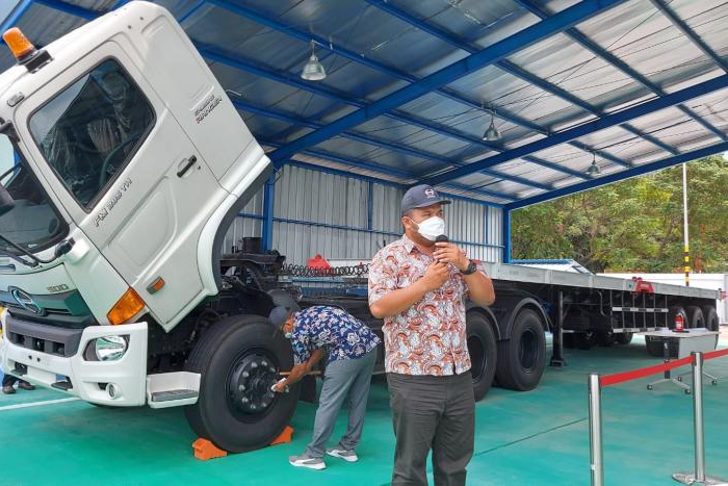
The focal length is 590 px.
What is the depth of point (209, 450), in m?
4.465
